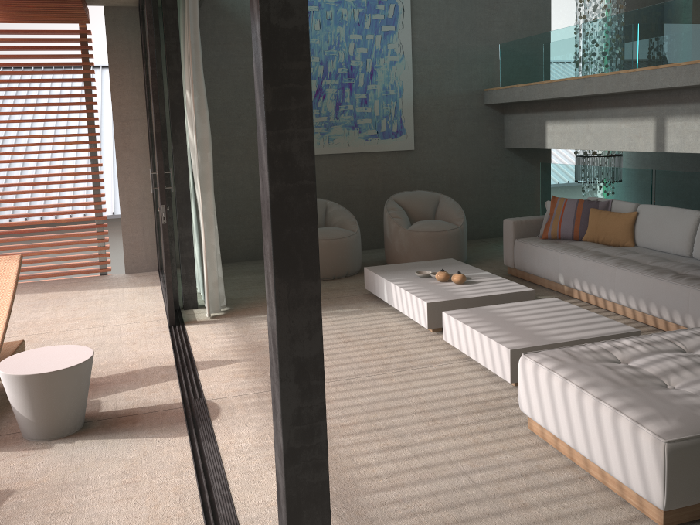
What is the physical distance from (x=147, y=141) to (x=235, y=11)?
1790mm

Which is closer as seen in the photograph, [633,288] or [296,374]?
[296,374]

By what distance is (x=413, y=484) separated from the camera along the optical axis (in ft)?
9.90

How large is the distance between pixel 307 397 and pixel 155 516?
1.45 meters

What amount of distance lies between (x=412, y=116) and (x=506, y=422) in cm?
559

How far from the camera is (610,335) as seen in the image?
13.5 feet

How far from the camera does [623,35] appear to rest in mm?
6491

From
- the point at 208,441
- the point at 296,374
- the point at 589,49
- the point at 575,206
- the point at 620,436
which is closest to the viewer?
the point at 296,374

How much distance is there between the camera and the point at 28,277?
7.57 m

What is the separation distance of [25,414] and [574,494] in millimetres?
2686

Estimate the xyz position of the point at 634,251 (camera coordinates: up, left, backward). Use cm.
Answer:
(10, -245, -589)

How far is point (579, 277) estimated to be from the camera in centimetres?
574

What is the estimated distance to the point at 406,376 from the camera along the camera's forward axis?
14.0 ft

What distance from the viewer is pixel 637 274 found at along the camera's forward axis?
5084mm

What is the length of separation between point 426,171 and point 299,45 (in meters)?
7.19

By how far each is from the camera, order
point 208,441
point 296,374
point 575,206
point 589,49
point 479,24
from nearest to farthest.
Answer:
1. point 296,374
2. point 208,441
3. point 575,206
4. point 589,49
5. point 479,24

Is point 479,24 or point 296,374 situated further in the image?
point 479,24

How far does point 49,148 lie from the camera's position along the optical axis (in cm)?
1189

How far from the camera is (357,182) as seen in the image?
846 centimetres

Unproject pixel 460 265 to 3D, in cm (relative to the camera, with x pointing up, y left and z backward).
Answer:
(-3, -101, -627)

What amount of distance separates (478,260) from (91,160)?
4.48m

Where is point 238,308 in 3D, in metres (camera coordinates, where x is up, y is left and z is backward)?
(-0.40, 0.98, -6.06)
